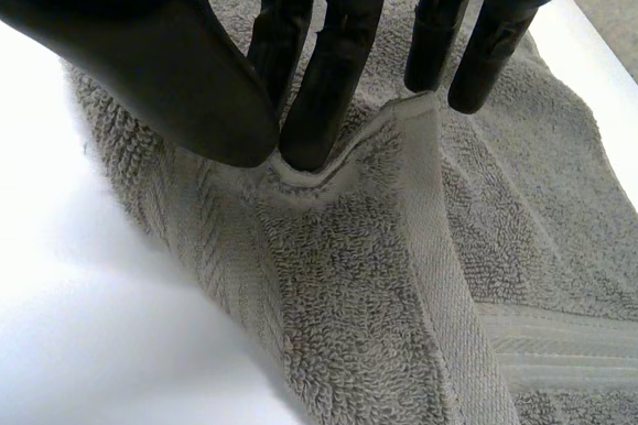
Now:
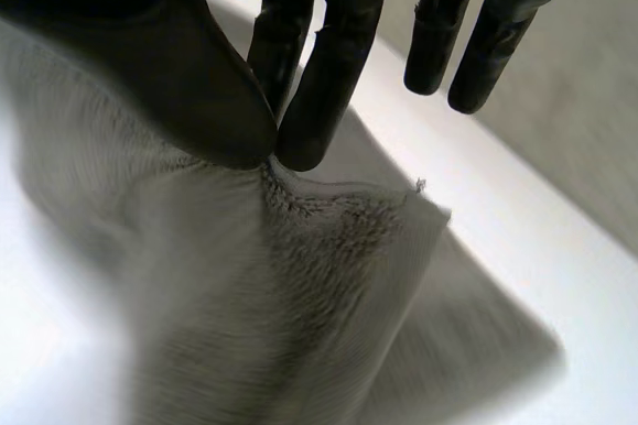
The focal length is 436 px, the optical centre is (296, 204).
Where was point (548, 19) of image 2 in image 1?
out of view
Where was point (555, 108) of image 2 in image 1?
out of view
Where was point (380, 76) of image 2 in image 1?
[610, 98]
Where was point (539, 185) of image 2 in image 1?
out of view
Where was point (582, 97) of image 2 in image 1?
out of view
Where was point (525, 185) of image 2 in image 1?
out of view
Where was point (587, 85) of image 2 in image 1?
out of view
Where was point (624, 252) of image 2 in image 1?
out of view
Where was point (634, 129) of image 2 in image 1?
out of view
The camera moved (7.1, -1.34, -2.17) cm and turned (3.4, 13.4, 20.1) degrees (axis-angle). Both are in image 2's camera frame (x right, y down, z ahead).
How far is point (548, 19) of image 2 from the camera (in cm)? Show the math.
Same point in image 1: out of view, so can't triangulate
Depth ≈ 58.9 cm
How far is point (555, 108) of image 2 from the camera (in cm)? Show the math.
Same point in image 1: out of view, so can't triangulate
Depth ≈ 59.1 cm
